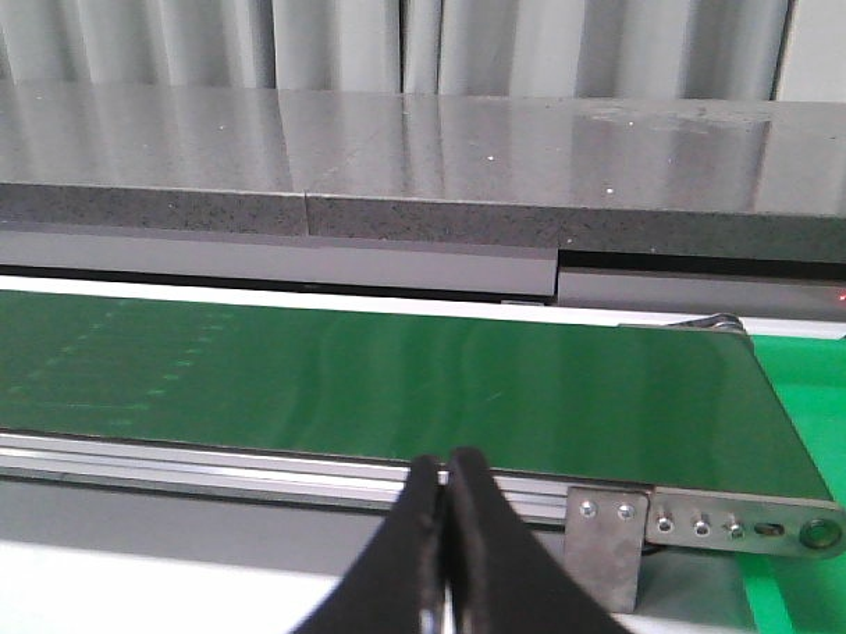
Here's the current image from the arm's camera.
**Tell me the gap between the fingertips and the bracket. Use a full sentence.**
The distance separating the bracket from the fingertips is 20.2 cm.

